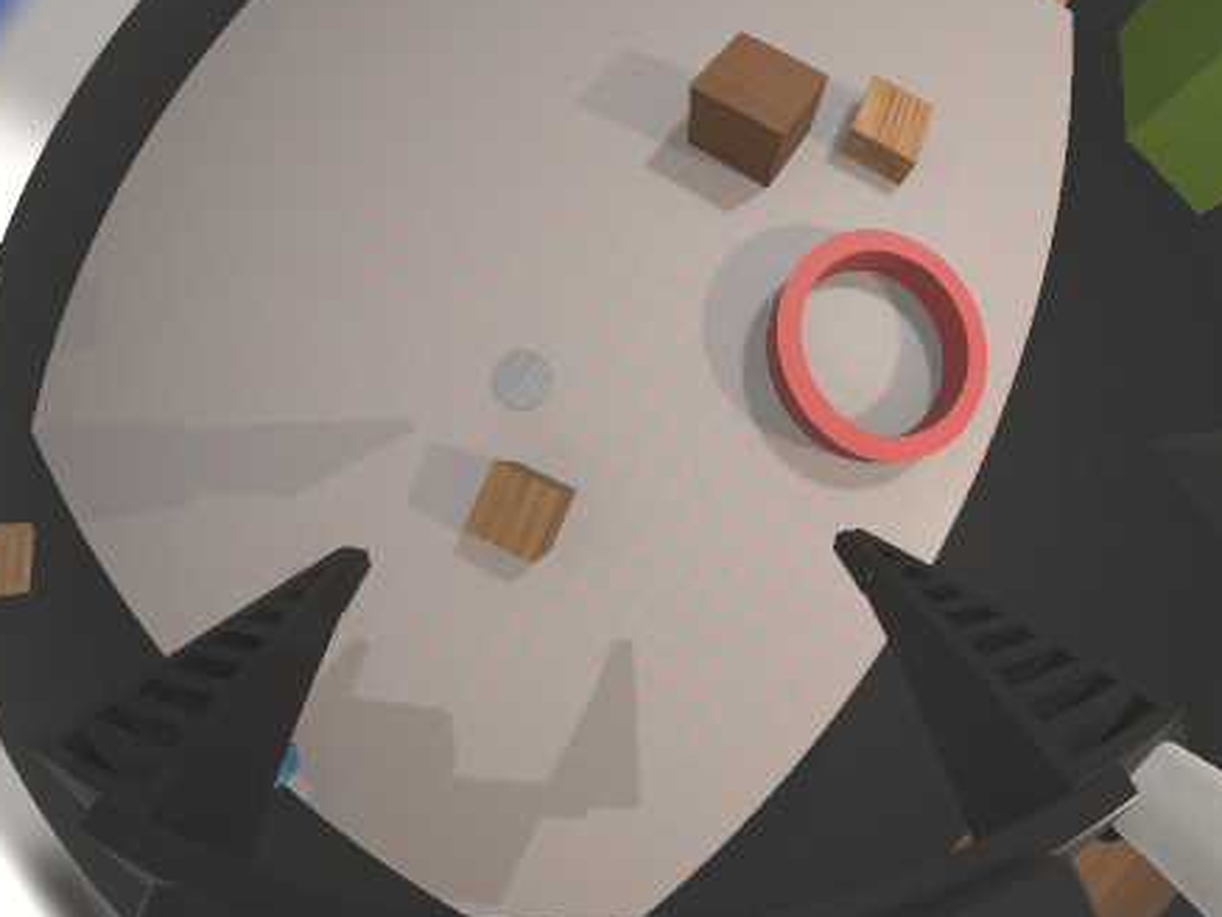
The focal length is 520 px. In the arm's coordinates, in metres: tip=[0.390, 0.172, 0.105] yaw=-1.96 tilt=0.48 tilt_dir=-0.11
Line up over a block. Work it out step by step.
Block: at (521, 510)
Where the gripper would land: (639, 509)
Error right in the image ≈ -0.041 m
Error up in the image ≈ 0.004 m
Image right, in the arm's axes = (cos(yaw), sin(yaw)) = (cos(-1.96), sin(-1.96)) = (-0.379, -0.925)
Image up, in the arm's axes = (-sin(yaw), cos(yaw)) = (0.925, -0.379)
Move = error right · image right + error up · image up = -0.041 · (-0.379, -0.925) + 0.004 · (0.925, -0.379) = (0.019, 0.036) m
Target = tip + move = (0.390, 0.172) + (0.019, 0.036) = (0.409, 0.208) m
Length of the move = √(0.019² + 0.036²) = 0.041 m
Lined up already (within 0.02 m)? 0.041 ≥ 0.02, so no
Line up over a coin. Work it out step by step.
Coin: at (524, 378)
Where the gripper would land: (639, 509)
Error right in the image ≈ -0.047 m
Error up in the image ≈ 0.057 m
Image right, in the arm's axes = (cos(yaw), sin(yaw)) = (cos(-1.96), sin(-1.96)) = (-0.379, -0.925)
Image up, in the arm's axes = (-sin(yaw), cos(yaw)) = (0.925, -0.379)
Move = error right · image right + error up · image up = -0.047 · (-0.379, -0.925) + 0.057 · (0.925, -0.379) = (0.071, 0.022) m
Target = tip + move = (0.390, 0.172) + (0.071, 0.022) = (0.461, 0.194) m
Length of the move = √(0.071² + 0.022²) = 0.074 m
Lined up already (within 0.02 m)? 0.074 ≥ 0.02, so no
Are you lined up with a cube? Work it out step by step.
Cube: at (753, 107)
Where the gripper would land: (639, 509)
Error right in the image ≈ 0.058 m
Error up in the image ≈ 0.157 m
Image right, in the arm's axes = (cos(yaw), sin(yaw)) = (cos(-1.96), sin(-1.96)) = (-0.379, -0.925)
Image up, in the arm's axes = (-sin(yaw), cos(yaw)) = (0.925, -0.379)
Move = error right · image right + error up · image up = 0.058 · (-0.379, -0.925) + 0.157 · (0.925, -0.379) = (0.123, -0.113) m
Target = tip + move = (0.390, 0.172) + (0.123, -0.113) = (0.513, 0.059) m
Length of the move = √(0.123² + (-0.113)²) = 0.167 m
Lined up (within 0.02 m)? 0.167 ≥ 0.02, so no
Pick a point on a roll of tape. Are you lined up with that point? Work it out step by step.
Roll of tape: at (943, 314)
Where the gripper would land: (639, 509)
Error right in the image ≈ 0.139 m
Error up in the image ≈ 0.077 m
Image right, in the arm's axes = (cos(yaw), sin(yaw)) = (cos(-1.96), sin(-1.96)) = (-0.379, -0.925)
Image up, in the arm's axes = (-sin(yaw), cos(yaw)) = (0.925, -0.379)
Move = error right · image right + error up · image up = 0.139 · (-0.379, -0.925) + 0.077 · (0.925, -0.379) = (0.019, -0.158) m
Target = tip + move = (0.390, 0.172) + (0.019, -0.158) = (0.409, 0.014) m
Length of the move = √(0.019² + (-0.158)²) = 0.159 m
Lined up (within 0.02 m)? 0.159 ≥ 0.02, so no
